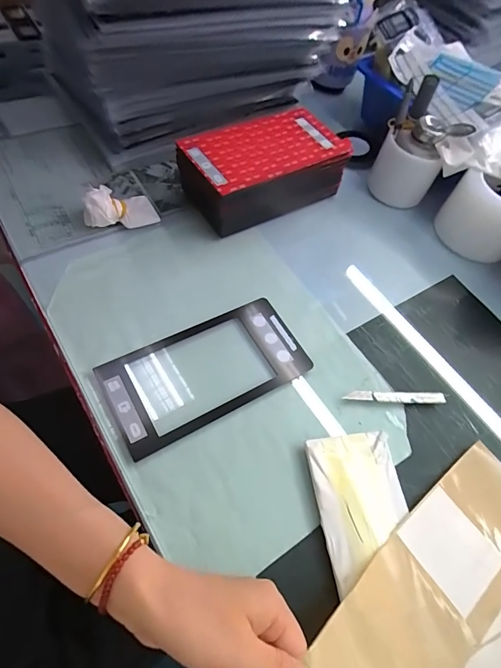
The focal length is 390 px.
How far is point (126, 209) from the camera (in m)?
0.44
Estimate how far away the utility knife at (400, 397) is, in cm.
39.6
